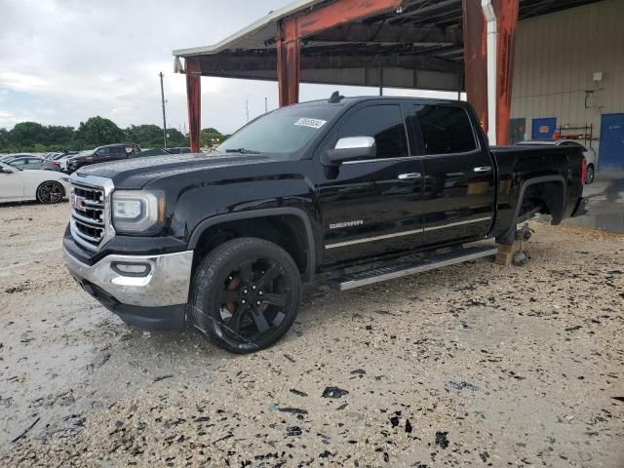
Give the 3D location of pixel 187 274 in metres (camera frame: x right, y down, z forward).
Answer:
(-0.82, 0.27, 3.30)

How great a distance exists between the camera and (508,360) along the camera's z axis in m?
3.52

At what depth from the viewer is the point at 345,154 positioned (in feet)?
12.4

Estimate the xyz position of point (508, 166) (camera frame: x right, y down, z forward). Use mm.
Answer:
(2078, -717, 5277)

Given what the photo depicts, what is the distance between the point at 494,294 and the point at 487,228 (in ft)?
2.38

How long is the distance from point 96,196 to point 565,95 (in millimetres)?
19643

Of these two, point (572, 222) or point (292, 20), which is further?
point (292, 20)

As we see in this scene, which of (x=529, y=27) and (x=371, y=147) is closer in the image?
(x=371, y=147)

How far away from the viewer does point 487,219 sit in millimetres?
5195

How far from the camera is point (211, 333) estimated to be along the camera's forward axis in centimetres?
345

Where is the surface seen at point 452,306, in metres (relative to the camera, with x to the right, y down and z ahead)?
(1.31, 0.68, 4.65)

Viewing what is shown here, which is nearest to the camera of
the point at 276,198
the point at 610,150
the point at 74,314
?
the point at 276,198

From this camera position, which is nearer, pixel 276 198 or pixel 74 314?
pixel 276 198

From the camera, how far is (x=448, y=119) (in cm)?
495

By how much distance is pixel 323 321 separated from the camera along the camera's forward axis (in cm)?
436

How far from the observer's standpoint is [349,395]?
310 cm

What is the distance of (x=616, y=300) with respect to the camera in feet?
15.4

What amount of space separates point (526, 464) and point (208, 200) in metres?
2.39

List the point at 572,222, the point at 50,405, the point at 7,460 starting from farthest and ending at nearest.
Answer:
the point at 572,222, the point at 50,405, the point at 7,460

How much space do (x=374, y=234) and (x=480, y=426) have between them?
6.11ft

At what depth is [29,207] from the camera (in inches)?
504

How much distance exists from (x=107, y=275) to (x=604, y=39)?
19533 mm

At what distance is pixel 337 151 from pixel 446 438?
2125 mm
